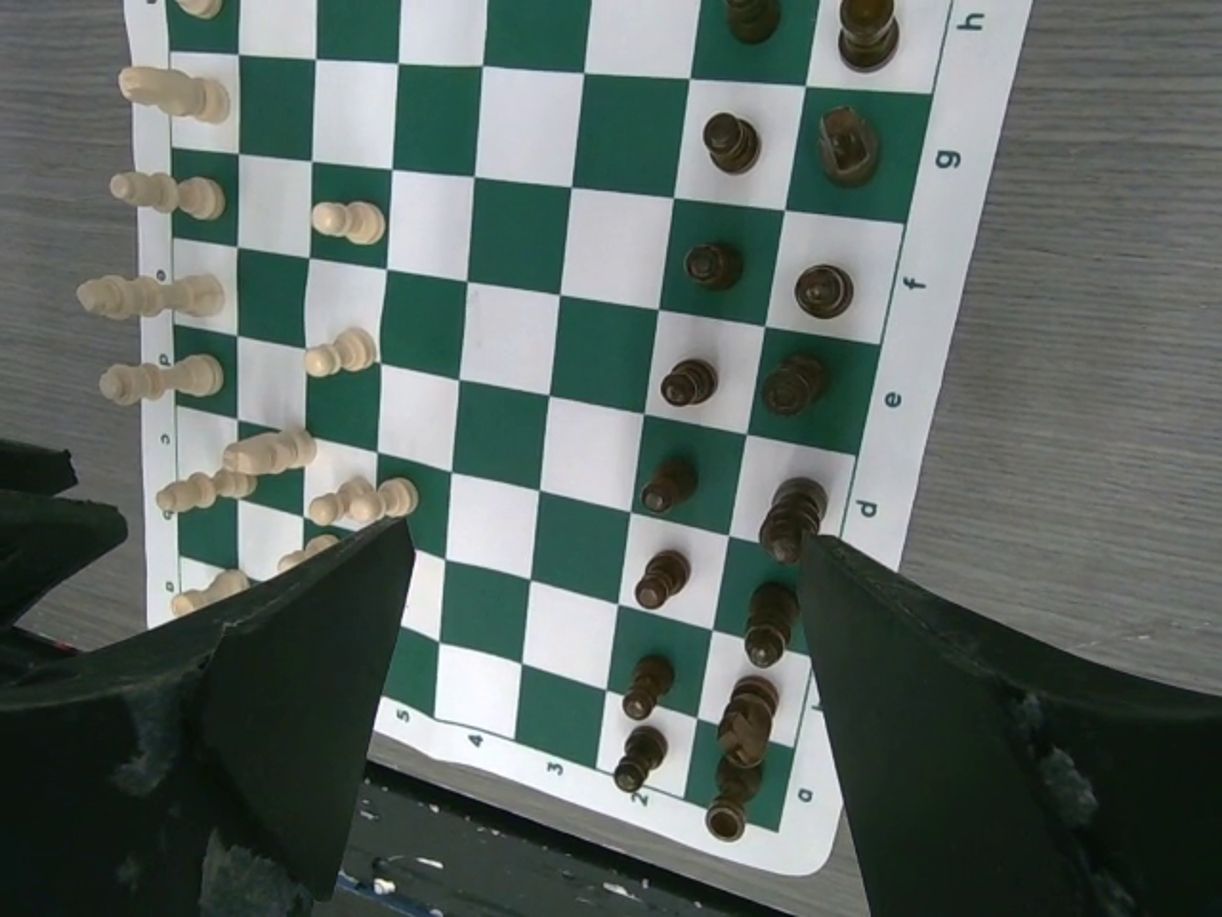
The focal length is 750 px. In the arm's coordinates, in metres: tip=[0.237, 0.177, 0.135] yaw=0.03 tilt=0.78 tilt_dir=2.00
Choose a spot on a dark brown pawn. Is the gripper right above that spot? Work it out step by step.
Dark brown pawn: at (652, 677)
Spot straight below the gripper: (729, 455)
Gap right in the image ≈ -0.025 m
Gap up in the image ≈ -0.083 m
Image right, in the arm's axes = (cos(yaw), sin(yaw)) = (cos(0.03), sin(0.03)) = (1.000, 0.030)
Image up, in the arm's axes = (-sin(yaw), cos(yaw)) = (-0.030, 1.000)
Move = gap right × image right + gap up × image up = -0.025 × (1.000, 0.030) + (-0.083) × (-0.030, 1.000) = (-0.023, -0.084) m
Goal = tip + move = (0.237, 0.177) + (-0.023, -0.084) = (0.214, 0.093) m
Distance to move = √((-0.023)² + (-0.084)²) = 0.087 m
Lined up (within 0.02 m)? 0.087 ≥ 0.02, so no
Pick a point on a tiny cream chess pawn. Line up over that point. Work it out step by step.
Tiny cream chess pawn: at (358, 220)
Spot straight below the gripper: (729, 455)
Gap right in the image ≈ -0.137 m
Gap up in the image ≈ 0.082 m
Image right, in the arm's axes = (cos(yaw), sin(yaw)) = (cos(0.03), sin(0.03)) = (1.000, 0.030)
Image up, in the arm's axes = (-sin(yaw), cos(yaw)) = (-0.030, 1.000)
Move = gap right × image right + gap up × image up = -0.137 × (1.000, 0.030) + 0.082 × (-0.030, 1.000) = (-0.139, 0.078) m
Goal = tip + move = (0.237, 0.177) + (-0.139, 0.078) = (0.098, 0.255) m
Distance to move = √((-0.139)² + 0.078²) = 0.159 m
Lined up already (within 0.02 m)? 0.159 ≥ 0.02, so no
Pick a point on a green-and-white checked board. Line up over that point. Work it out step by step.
Green-and-white checked board: at (520, 134)
Spot straight below the gripper: (729, 455)
Gap right in the image ≈ -0.077 m
Gap up in the image ≈ 0.110 m
Image right, in the arm's axes = (cos(yaw), sin(yaw)) = (cos(0.03), sin(0.03)) = (1.000, 0.030)
Image up, in the arm's axes = (-sin(yaw), cos(yaw)) = (-0.030, 1.000)
Move = gap right × image right + gap up × image up = -0.077 × (1.000, 0.030) + 0.110 × (-0.030, 1.000) = (-0.080, 0.108) m
Goal = tip + move = (0.237, 0.177) + (-0.080, 0.108) = (0.157, 0.285) m
Distance to move = √((-0.080)² + 0.108²) = 0.134 m
Lined up already (within 0.02 m)? 0.134 ≥ 0.02, so no
